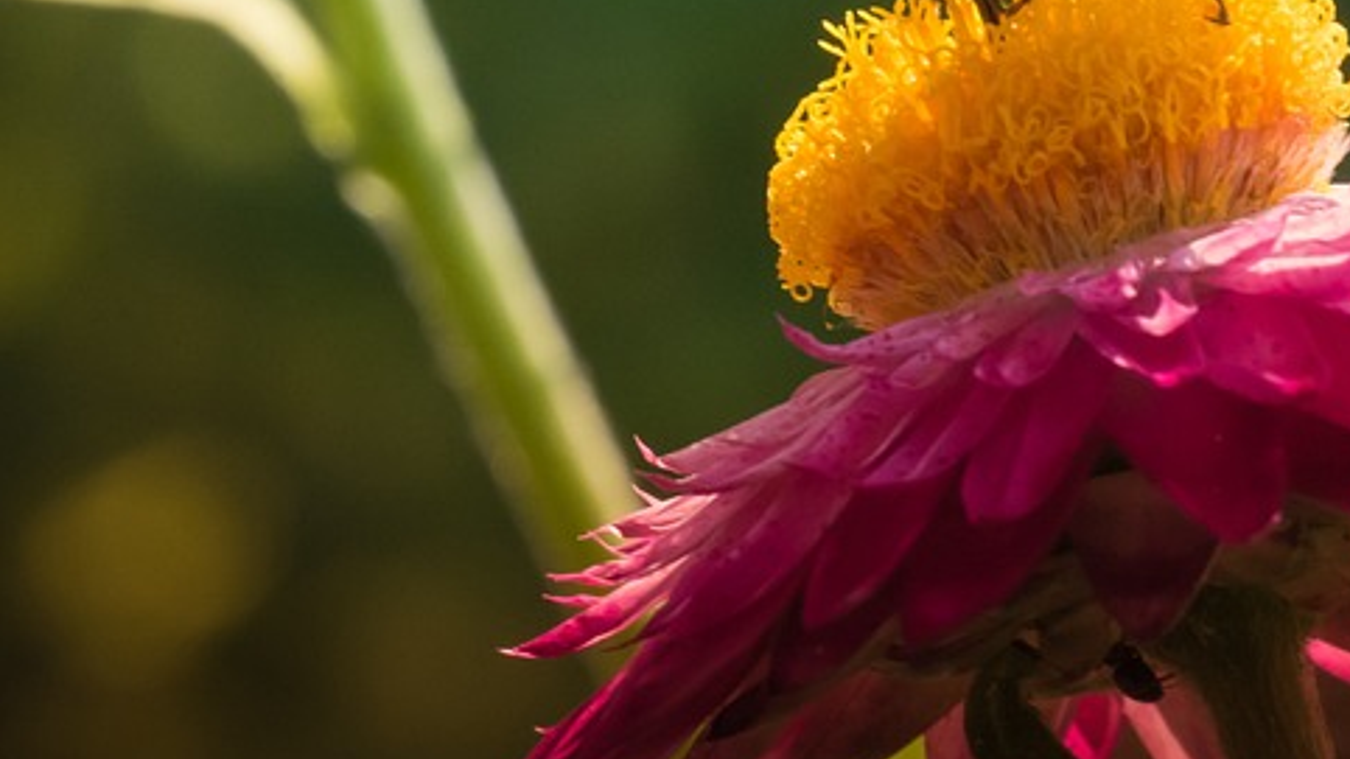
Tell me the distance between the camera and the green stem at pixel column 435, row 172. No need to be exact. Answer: About 21 centimeters.
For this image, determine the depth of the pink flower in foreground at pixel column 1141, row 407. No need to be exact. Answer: About 16 centimeters.
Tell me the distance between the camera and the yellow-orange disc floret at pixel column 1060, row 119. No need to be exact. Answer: About 17 centimeters.
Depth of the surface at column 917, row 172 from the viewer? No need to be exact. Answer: About 17 centimeters.
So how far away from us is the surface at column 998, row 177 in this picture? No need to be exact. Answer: About 17 centimeters.
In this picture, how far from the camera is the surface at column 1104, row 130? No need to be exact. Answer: About 17 centimeters.
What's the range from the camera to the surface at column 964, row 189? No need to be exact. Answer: About 17 centimeters.
